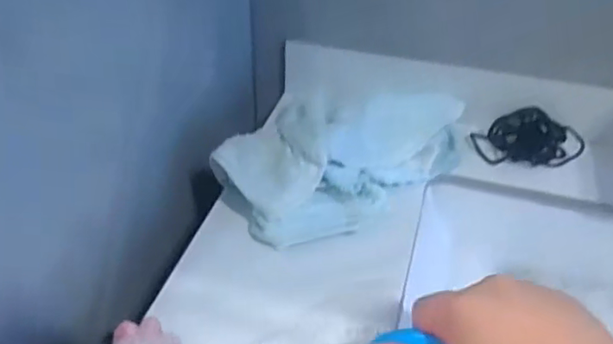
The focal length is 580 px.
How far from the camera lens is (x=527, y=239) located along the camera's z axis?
0.58 metres

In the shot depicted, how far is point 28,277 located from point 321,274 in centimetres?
21.2

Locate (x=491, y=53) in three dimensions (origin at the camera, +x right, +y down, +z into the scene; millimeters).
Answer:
(189, -121, 602)

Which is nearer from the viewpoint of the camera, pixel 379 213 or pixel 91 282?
pixel 91 282

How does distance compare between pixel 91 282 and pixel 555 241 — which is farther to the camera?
pixel 555 241

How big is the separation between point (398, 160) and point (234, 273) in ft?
0.62

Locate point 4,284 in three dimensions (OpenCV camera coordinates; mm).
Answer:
(-197, 74, 374)

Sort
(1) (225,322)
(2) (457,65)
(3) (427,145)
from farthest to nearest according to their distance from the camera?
(2) (457,65)
(3) (427,145)
(1) (225,322)

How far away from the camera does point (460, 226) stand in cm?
59.0

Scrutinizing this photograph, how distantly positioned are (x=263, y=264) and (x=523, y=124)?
1.044 feet

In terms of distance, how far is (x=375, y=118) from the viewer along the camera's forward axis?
568mm

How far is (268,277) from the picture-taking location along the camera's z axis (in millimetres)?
454

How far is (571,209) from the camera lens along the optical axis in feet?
1.81

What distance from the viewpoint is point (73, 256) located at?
1.381 feet

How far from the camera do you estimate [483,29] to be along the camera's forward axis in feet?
1.97

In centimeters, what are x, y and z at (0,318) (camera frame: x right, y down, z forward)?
(-20.0, 9.6, 37.4)

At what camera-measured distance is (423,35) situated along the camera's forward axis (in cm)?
61.7

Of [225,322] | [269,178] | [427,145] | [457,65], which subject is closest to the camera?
[225,322]

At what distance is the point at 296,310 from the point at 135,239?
149mm

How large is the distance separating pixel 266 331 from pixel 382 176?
187 mm

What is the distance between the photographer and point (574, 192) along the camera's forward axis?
551mm

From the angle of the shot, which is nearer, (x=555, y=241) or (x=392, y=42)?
(x=555, y=241)

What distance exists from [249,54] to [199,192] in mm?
177
